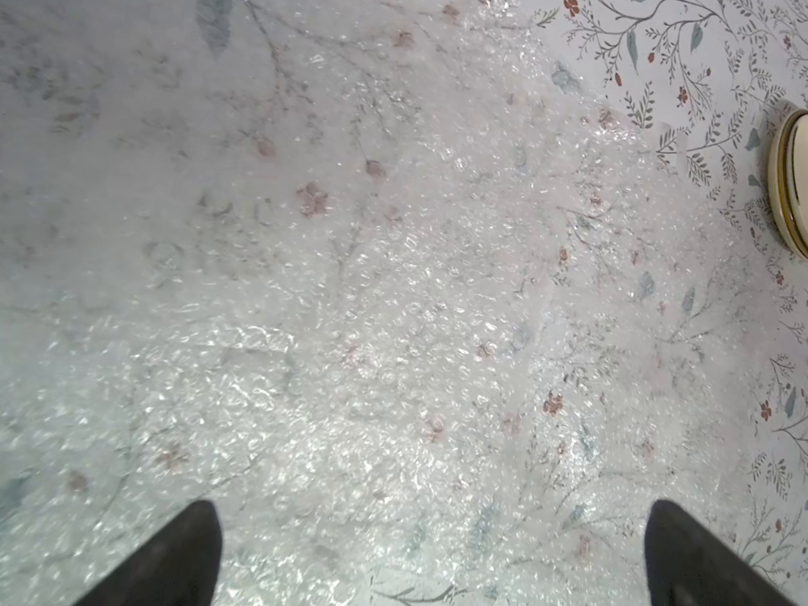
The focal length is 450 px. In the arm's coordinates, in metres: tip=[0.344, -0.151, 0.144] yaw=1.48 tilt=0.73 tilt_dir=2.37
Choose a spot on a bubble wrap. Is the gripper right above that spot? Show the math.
Bubble wrap: pixel (259, 248)
Spot straight below the gripper: (299, 405)
Offset right in the picture ≈ -0.019 m
Offset up in the picture ≈ 0.069 m
Picture right, in the arm's axes = (cos(yaw), sin(yaw)) = (cos(1.48), sin(1.48)) = (0.091, 0.996)
Picture up, in the arm's axes = (-sin(yaw), cos(yaw)) = (-0.996, 0.091)
Move = offset right × picture right + offset up × picture up = -0.019 × (0.091, 0.996) + 0.069 × (-0.996, 0.091) = (-0.070, -0.013) m
Target = tip + move = (0.344, -0.151) + (-0.070, -0.013) = (0.274, -0.164) m
Distance to move = √((-0.070)² + (-0.013)²) = 0.071 m
Lined up (within 0.02 m)? 0.071 ≥ 0.02, so no
